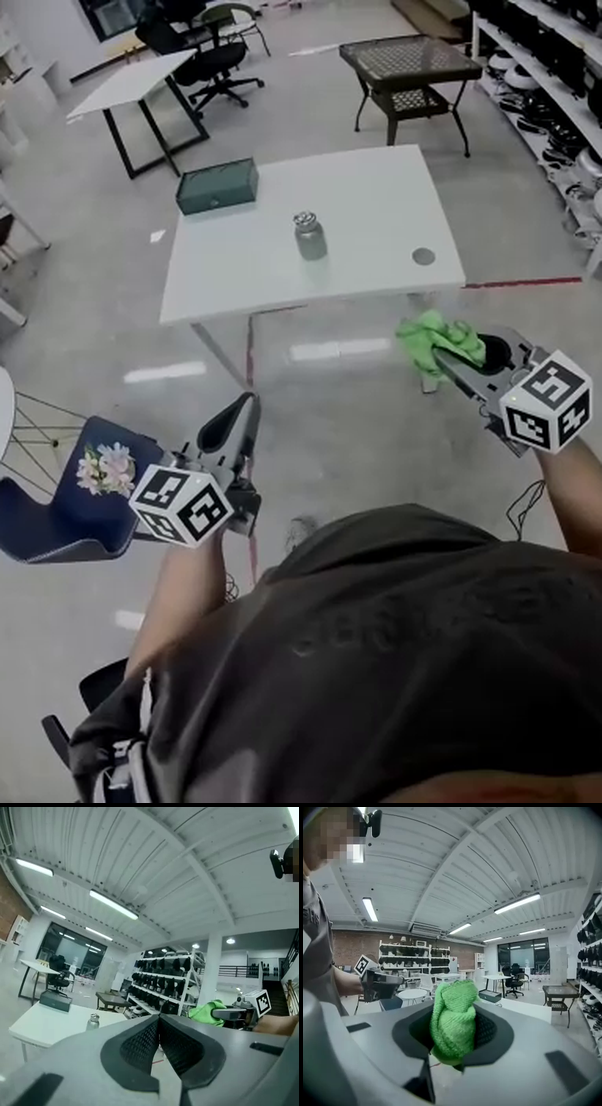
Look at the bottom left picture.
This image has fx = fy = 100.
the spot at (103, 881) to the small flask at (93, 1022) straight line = 266 centimetres
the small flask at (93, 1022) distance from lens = 51 centimetres
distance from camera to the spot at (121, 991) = 535 centimetres
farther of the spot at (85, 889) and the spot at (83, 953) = the spot at (83, 953)
